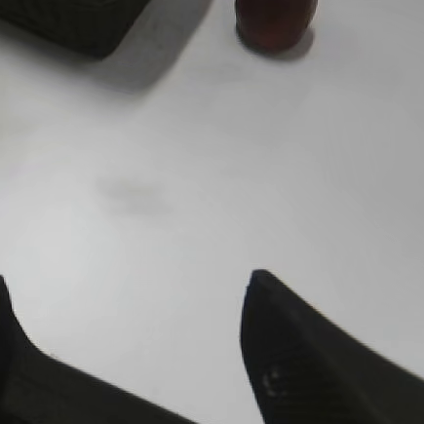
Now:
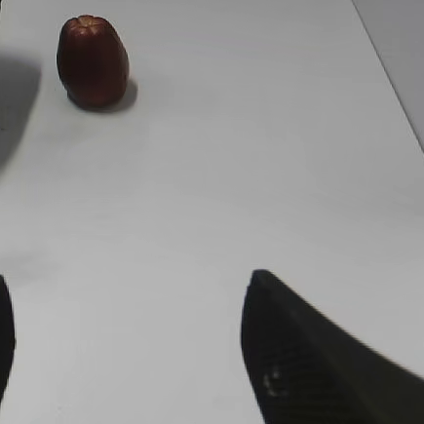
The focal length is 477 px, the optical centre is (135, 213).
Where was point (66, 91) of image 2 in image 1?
[236, 21]
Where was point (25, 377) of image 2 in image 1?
[117, 302]
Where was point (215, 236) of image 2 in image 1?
[346, 230]
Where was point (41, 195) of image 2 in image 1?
[178, 129]
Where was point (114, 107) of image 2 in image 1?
[282, 54]
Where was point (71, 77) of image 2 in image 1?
[246, 7]
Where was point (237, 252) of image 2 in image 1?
[364, 255]
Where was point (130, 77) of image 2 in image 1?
[311, 24]
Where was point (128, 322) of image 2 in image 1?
[226, 286]
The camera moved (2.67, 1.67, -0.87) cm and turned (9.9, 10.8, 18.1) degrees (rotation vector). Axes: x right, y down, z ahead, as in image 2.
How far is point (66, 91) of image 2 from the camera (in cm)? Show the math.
In image 1: (236, 21)
Lens distortion: small
Corrected for the turn = (236, 21) rotated by (-9.9, -10.8, -18.1) degrees = (95, 105)
Disparity in x = 95 − 66 = 29 px
Pixels from centre = 95 − 135 = -40 px
Depth = (focal length × move right − pixels from centre × move ahead) / disparity = (477 × 2.67 − (-40) × (-0.87)) / 29 = (1273.59 − 34.8) / 29 = 1238.79 / 29 = 42.7 cm
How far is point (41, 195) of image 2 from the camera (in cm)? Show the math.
In image 1: (178, 129)
Lens distortion: small
Corrected for the turn = (178, 129) rotated by (-9.9, -10.8, -18.1) degrees = (74, 216)
Disparity in x = 74 − 41 = 33 px
Pixels from centre = 74 − 135 = -61 px
Depth = (focal length × move right − pixels from centre × move ahead) / disparity = (477 × 2.67 − (-61) × (-0.87)) / 33 = (1273.59 − 53.07) / 33 = 1220.52 / 33 = 37.0 cm
